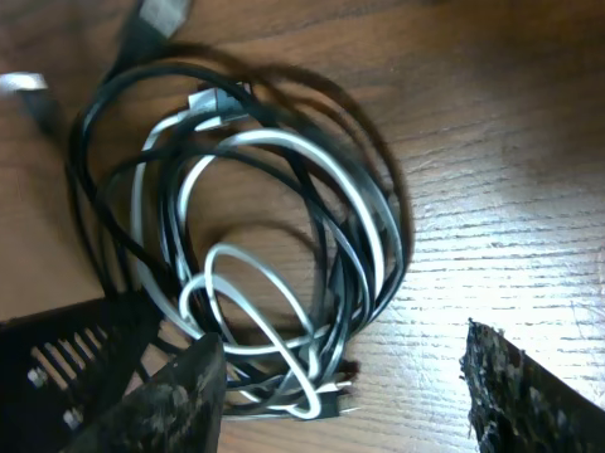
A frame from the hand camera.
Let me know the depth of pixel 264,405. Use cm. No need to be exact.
Estimated at 20 cm.

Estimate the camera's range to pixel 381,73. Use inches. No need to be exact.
The camera is 5 in from pixel 381,73.

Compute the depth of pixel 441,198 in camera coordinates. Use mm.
The camera is 127 mm from pixel 441,198.

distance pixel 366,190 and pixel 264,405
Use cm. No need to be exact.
About 12 cm apart.

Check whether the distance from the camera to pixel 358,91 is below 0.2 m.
yes

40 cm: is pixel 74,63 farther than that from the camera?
no

